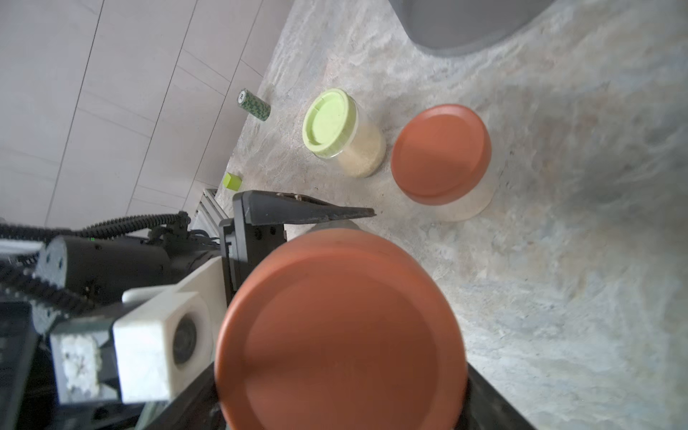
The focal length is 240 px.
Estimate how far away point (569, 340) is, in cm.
22.5
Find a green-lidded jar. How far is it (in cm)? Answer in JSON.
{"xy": [342, 138], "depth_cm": 30.2}
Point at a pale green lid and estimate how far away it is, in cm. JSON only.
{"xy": [330, 115], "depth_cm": 32.2}
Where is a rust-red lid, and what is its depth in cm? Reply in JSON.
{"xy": [340, 344], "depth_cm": 7.7}
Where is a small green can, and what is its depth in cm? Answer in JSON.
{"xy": [249, 102], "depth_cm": 56.1}
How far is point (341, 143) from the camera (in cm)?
30.7
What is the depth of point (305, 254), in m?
0.07
